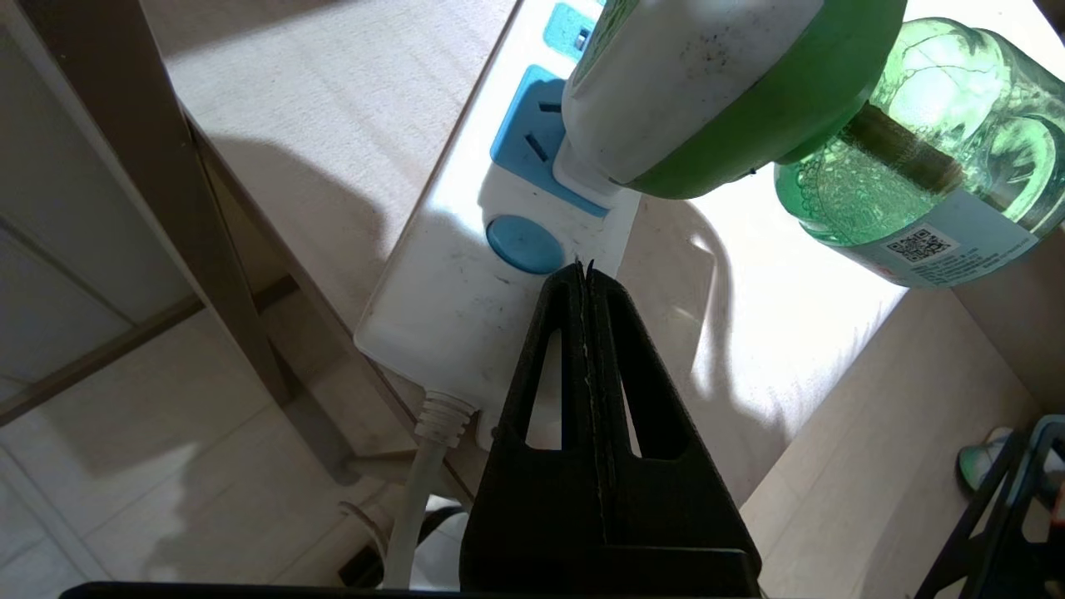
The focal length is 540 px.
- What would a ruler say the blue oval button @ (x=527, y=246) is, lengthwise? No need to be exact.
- about 0.02 m
